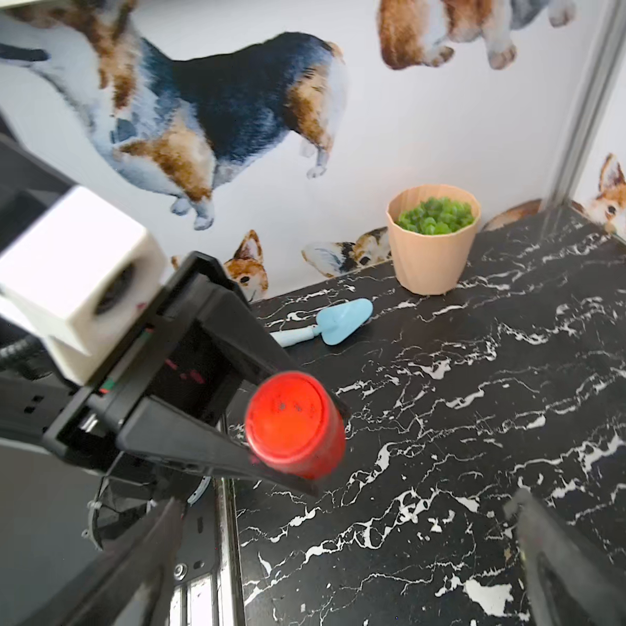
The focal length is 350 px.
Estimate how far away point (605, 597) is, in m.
0.07
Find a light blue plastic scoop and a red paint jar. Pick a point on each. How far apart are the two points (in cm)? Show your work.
Light blue plastic scoop: pixel (338, 320), depth ≈ 53.6 cm
Red paint jar: pixel (293, 418), depth ≈ 12.6 cm
Gap across the image ≈ 2.9 cm
Depth gap = 53.6 − 12.6 = 41.0 cm
Straight-line distance = √(gap across the image² + depth gap²) = √(2.9² + 41.0²) = 41.1 cm
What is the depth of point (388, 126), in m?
0.54
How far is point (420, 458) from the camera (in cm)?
40.3
